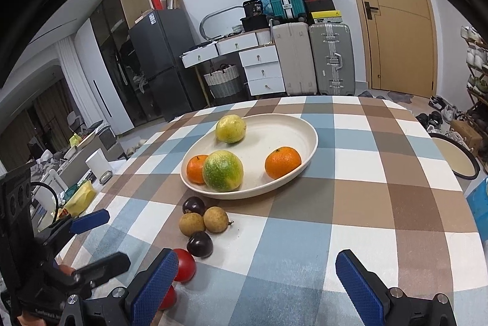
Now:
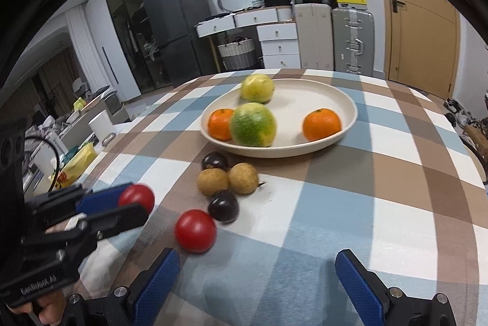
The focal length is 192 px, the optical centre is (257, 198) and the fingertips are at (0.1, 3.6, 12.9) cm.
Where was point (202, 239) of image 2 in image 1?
[184, 271]
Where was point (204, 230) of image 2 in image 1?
[186, 265]
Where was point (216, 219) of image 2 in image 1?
[194, 255]
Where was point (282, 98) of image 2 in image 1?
[254, 135]
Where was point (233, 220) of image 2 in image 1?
[208, 255]
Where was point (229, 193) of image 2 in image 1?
[204, 233]
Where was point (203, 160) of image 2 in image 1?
[184, 205]
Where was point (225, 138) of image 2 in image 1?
[202, 182]
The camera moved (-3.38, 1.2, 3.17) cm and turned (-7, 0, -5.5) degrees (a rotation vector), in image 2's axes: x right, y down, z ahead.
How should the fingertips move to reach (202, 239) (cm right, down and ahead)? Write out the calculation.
Match in image 1: (184, 271)
Lens distortion: too large to triangulate
Depth ≈ 13.5 cm
Right of the camera ≈ -4.0 cm
Down from the camera ≈ 3.0 cm
From the fingertips = (right, down, depth) - fingertips = (-4.0, 3.0, 13.5) - (0.1, 3.6, 12.9) = (-4.1, -0.6, 0.6) cm
Is that point where the fingertips would close? maybe
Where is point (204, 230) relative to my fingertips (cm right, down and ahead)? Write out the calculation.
Match in image 1: (186, 265)
Lens distortion: too large to triangulate
Depth ≈ 13.6 cm
Right of the camera ≈ -3.9 cm
Down from the camera ≈ 2.4 cm
From the fingertips = (right, down, depth) - fingertips = (-3.9, 2.4, 13.6) - (0.1, 3.6, 12.9) = (-4.0, -1.2, 0.7) cm
Is that point where the fingertips would close? maybe
